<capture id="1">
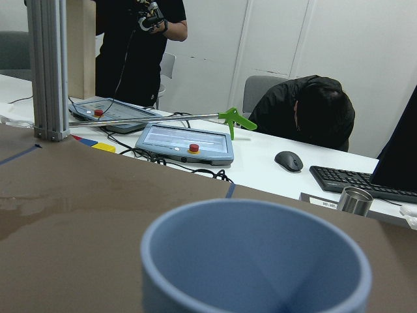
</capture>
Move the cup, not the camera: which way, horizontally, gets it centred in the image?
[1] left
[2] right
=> [1] left
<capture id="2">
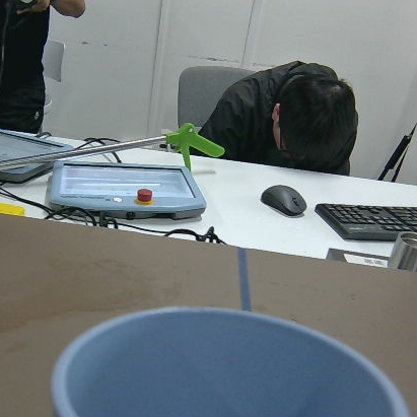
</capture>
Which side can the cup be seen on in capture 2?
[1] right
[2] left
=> [1] right
